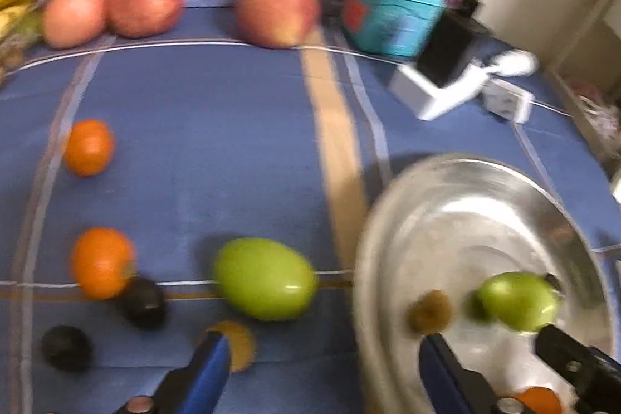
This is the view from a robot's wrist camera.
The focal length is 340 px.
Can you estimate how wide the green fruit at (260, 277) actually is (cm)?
5.0 cm

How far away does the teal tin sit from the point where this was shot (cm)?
26.2 cm

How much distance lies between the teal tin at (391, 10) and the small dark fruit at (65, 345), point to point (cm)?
35.6 cm

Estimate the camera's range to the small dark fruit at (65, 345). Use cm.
12.5 cm

